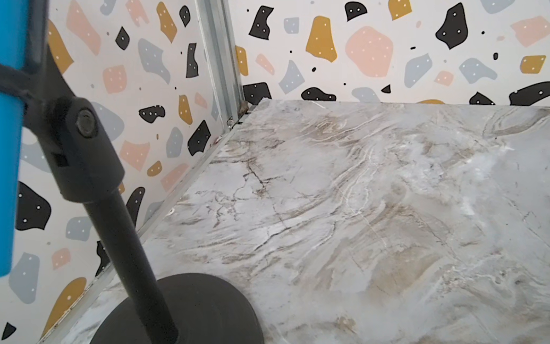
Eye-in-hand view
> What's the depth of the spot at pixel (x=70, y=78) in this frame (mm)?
approximately 320 millimetres
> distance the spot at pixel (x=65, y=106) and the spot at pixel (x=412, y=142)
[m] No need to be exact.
approximately 0.34 metres
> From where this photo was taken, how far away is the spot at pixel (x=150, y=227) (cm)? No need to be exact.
approximately 33 centimetres
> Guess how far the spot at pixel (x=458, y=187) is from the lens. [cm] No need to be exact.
approximately 32 centimetres
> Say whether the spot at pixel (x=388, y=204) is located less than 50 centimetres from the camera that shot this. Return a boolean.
true
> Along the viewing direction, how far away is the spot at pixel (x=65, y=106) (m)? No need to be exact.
approximately 0.13 metres
